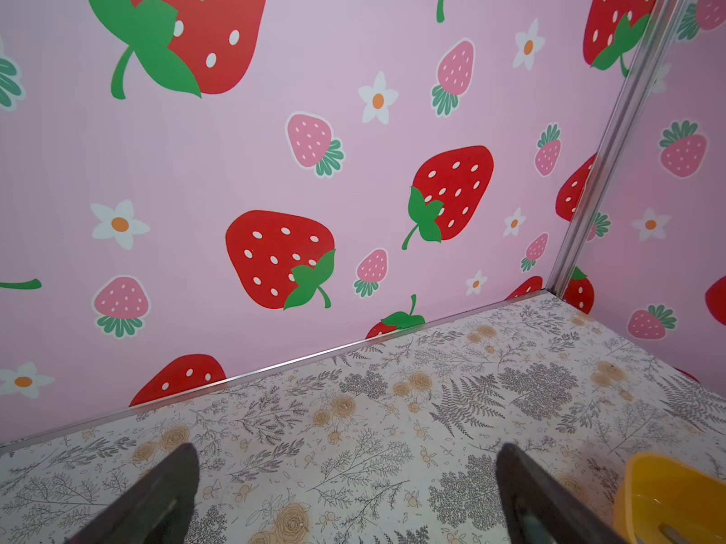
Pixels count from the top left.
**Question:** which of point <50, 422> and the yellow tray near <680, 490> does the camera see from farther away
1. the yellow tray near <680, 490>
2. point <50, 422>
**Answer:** 2. point <50, 422>

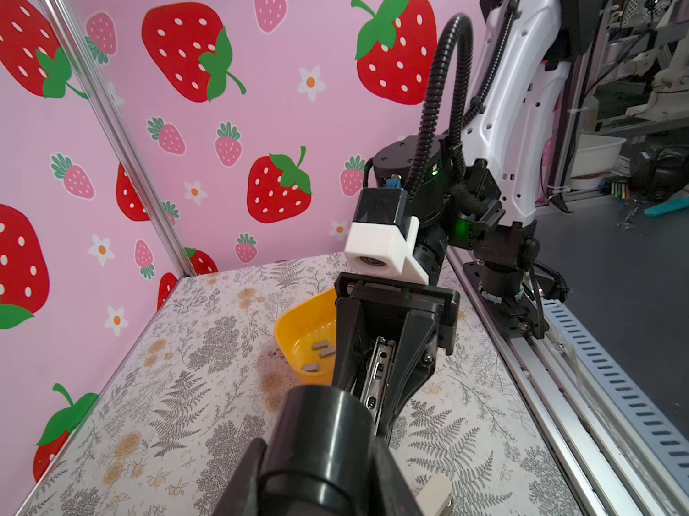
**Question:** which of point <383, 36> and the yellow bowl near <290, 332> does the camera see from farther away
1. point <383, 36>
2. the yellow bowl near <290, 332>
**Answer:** 1. point <383, 36>

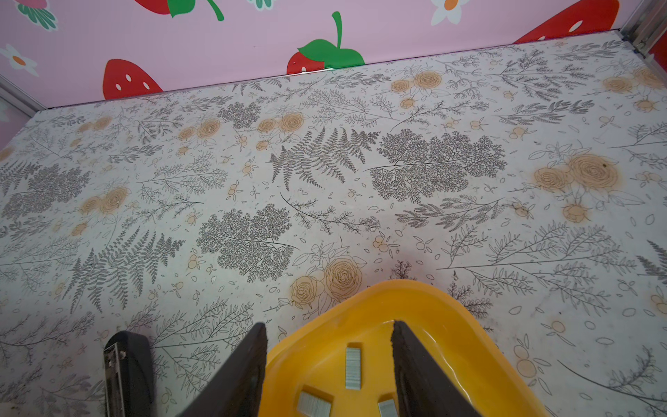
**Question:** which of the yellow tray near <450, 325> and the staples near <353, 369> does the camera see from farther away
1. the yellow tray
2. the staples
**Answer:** 2. the staples

